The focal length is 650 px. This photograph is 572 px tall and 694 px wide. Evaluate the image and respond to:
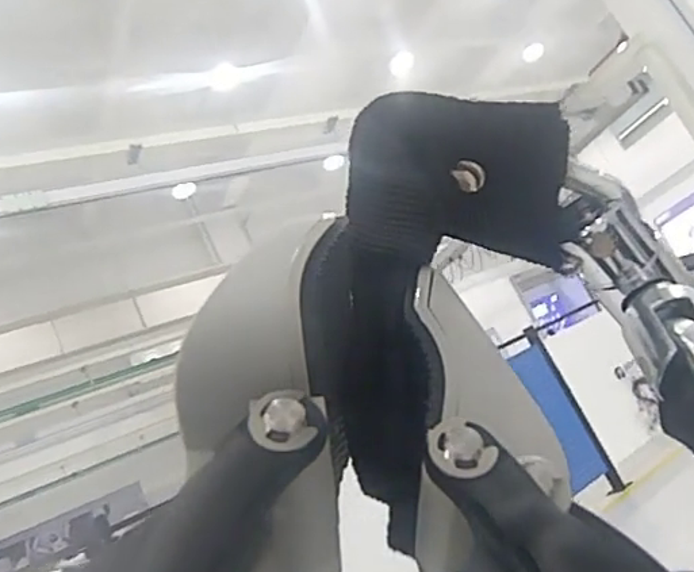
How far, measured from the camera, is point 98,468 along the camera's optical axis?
6.055 metres

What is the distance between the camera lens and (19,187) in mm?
4728

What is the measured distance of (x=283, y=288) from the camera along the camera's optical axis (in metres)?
0.111

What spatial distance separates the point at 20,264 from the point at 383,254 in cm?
585.9

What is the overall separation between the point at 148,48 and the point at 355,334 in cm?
504.1

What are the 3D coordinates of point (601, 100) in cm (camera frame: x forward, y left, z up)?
(666.5, -267.8, 195.2)

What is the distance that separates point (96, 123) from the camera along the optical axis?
4.871m

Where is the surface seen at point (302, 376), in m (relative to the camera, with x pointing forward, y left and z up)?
(0.106, 0.007, -0.015)

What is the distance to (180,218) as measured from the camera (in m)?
5.853

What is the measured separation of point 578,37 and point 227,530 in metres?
7.475

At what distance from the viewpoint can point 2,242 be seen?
201.47 inches

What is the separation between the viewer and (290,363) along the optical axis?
0.106 m

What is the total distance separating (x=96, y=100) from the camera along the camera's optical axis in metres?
4.736

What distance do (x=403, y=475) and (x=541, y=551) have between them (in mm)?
44

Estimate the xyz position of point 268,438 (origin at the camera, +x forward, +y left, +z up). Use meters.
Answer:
(0.090, 0.011, -0.021)

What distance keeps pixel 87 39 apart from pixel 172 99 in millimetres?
777

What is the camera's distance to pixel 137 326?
20.290ft
